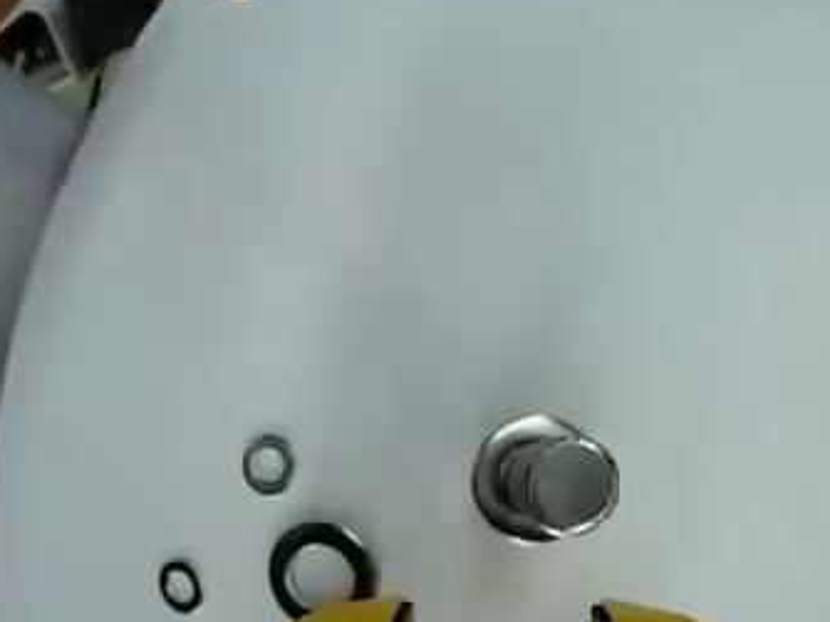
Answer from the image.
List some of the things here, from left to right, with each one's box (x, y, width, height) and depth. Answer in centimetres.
1. black rubber ring: [268, 523, 109, 97], 14.8 cm
2. silver metal washer: [473, 414, 146, 131], 8.9 cm
3. metal bolt: [500, 439, 117, 94], 8.9 cm

